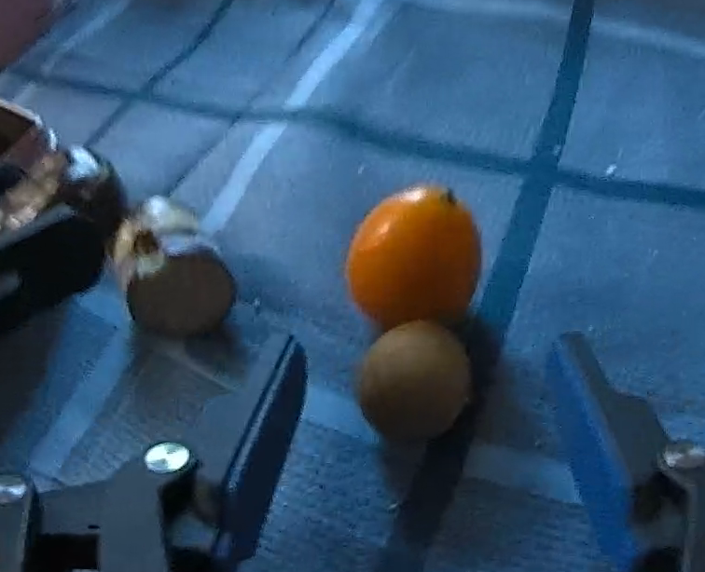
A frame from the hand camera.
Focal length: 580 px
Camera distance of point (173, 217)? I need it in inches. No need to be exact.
6 inches, roughly.
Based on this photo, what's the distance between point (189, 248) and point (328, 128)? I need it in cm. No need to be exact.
Roughly 9 centimeters in a straight line.
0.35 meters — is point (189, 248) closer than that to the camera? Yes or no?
Yes.
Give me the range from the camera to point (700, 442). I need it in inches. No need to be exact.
It's 5 inches away.
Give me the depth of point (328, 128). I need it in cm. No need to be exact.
Approximately 21 centimeters.
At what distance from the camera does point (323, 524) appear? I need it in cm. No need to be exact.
13 centimeters, roughly.
